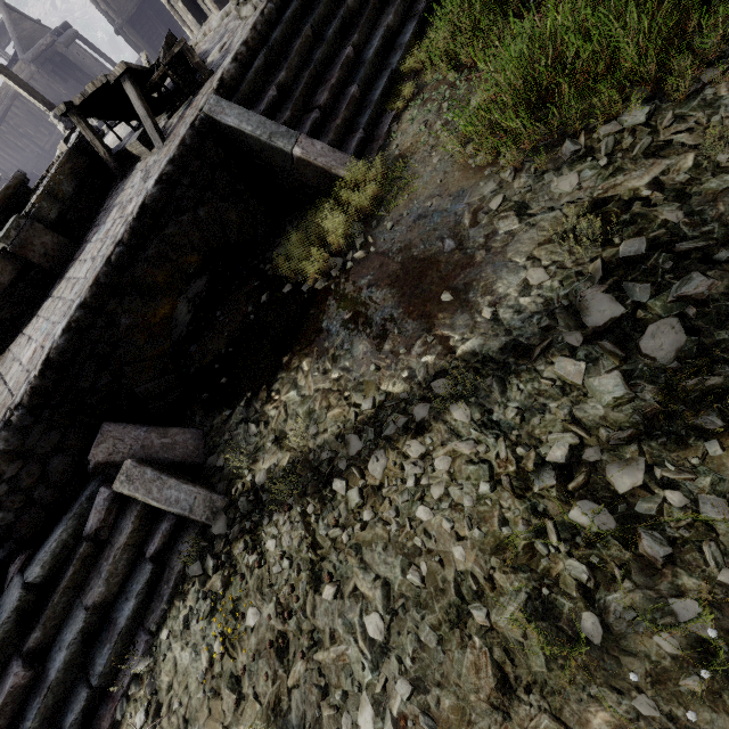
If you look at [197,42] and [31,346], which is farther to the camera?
[197,42]

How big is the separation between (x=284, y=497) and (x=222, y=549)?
0.86 metres

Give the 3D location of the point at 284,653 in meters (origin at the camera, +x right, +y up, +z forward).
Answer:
(-0.60, -2.16, 2.72)

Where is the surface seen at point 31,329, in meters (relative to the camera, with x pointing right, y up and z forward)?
(-4.97, 0.52, 5.44)

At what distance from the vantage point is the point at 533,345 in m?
2.61

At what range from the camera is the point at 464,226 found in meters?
3.46

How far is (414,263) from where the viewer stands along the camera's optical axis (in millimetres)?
3633

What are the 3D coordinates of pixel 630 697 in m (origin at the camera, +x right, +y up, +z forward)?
(1.22, -1.53, 1.68)

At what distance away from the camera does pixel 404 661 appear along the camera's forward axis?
2.25 metres

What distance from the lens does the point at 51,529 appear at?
4055 millimetres

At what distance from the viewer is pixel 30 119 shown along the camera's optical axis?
24.9 metres

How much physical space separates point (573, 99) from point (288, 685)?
16.5 feet

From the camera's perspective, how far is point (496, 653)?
2018 millimetres

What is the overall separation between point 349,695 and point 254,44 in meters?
7.06

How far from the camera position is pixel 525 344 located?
104 inches

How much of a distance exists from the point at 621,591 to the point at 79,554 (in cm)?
459

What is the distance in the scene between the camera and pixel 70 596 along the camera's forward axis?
3.63 m

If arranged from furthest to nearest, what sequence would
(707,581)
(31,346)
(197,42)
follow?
(197,42), (31,346), (707,581)

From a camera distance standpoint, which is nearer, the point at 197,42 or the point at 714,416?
the point at 714,416

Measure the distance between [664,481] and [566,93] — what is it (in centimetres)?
302

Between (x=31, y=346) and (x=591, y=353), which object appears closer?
(x=591, y=353)

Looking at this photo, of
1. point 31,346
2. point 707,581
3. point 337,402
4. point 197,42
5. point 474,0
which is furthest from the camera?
point 197,42

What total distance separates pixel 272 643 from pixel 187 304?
17.6ft
